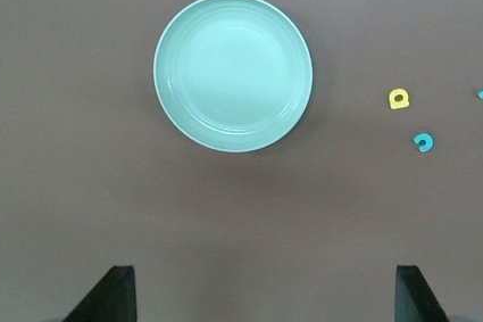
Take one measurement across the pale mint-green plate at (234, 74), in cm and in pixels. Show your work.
Physical span ≈ 19.7 cm
Edges: (153, 73), (311, 73)
Apparent span = 311 − 153 = 158 px
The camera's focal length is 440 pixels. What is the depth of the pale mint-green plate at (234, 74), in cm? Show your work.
Distance from the camera = focal length × physical span / apparent span = 440 × 19.7 / 158 = 54.9 cm
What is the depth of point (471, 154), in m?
0.589
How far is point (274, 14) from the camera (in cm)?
53.4
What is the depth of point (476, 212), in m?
0.608
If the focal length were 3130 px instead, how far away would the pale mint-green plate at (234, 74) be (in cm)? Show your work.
Distance from the camera = focal length × physical span / apparent span = 3130 × 19.7 / 158 = 390.3 cm
